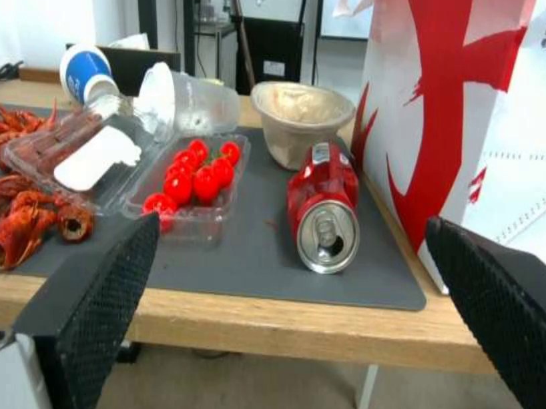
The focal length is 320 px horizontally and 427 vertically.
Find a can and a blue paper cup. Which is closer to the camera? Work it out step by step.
Can: at (323, 190), depth ≈ 27.5 cm
Blue paper cup: at (85, 69), depth ≈ 57.6 cm
Depths: 27.5 < 57.6
Closer to the camera: can
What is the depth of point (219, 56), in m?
1.859
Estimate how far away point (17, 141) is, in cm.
28.7
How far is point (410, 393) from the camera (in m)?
1.168
